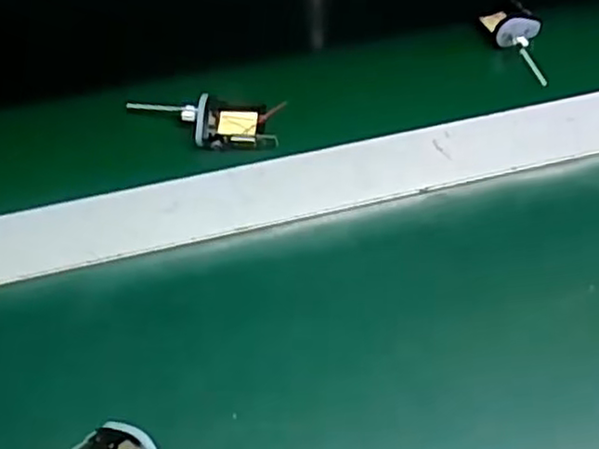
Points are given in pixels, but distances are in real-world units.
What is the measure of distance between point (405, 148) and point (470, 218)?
6.3 cm

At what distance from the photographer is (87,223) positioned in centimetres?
41.9

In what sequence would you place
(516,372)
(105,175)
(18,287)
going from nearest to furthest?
1. (516,372)
2. (18,287)
3. (105,175)

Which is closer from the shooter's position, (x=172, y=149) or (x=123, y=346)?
(x=123, y=346)

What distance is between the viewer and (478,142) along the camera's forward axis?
0.437 metres

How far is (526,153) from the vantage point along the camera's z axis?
429 millimetres

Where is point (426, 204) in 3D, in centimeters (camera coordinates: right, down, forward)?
(7.6, -1.2, 41.3)

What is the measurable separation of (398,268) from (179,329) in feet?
0.414

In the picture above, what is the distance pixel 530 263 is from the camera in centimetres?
38.7

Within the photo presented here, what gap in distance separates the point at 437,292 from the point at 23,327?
0.228m

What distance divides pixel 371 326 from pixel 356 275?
0.107 feet

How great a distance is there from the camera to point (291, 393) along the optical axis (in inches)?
13.99

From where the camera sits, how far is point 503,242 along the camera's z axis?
39.4 centimetres

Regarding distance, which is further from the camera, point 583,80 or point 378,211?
point 583,80

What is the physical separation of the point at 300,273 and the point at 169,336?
0.080 metres

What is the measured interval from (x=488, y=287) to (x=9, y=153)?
307 millimetres

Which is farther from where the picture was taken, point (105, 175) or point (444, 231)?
point (105, 175)

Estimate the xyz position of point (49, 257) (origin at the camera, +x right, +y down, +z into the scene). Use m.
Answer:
(-0.143, 0.019, 0.406)

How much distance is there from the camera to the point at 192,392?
35.8 centimetres

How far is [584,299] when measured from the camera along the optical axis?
1.230 feet

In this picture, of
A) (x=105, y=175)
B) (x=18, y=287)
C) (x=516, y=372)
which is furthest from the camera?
(x=105, y=175)

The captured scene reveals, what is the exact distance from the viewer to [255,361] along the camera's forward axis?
36.8 cm

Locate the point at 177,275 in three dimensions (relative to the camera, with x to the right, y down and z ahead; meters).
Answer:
(-0.068, 0.029, 0.395)
